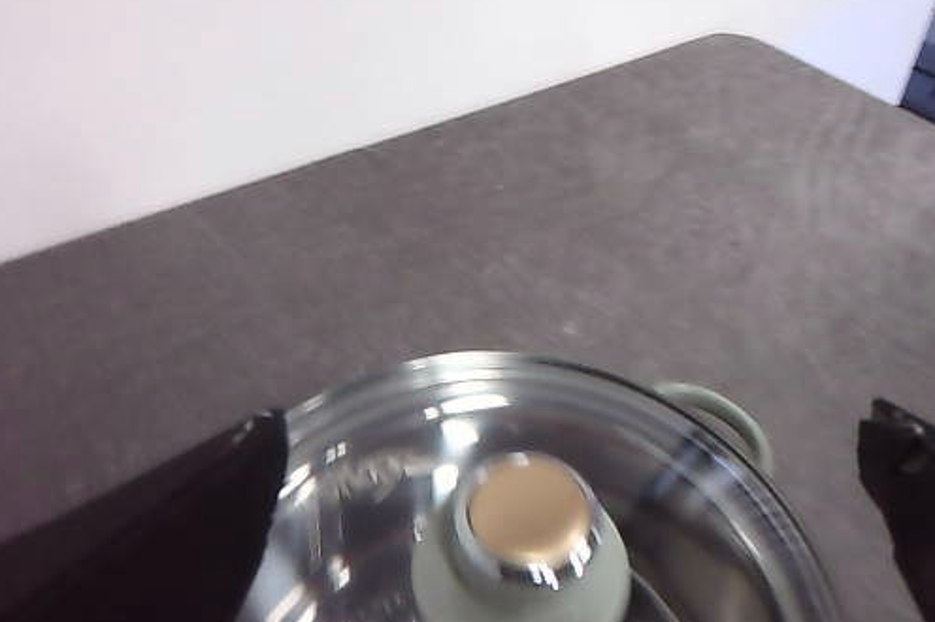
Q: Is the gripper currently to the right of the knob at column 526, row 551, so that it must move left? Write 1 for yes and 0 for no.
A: 1
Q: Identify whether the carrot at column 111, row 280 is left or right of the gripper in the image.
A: This photo doesn't show any carrot.
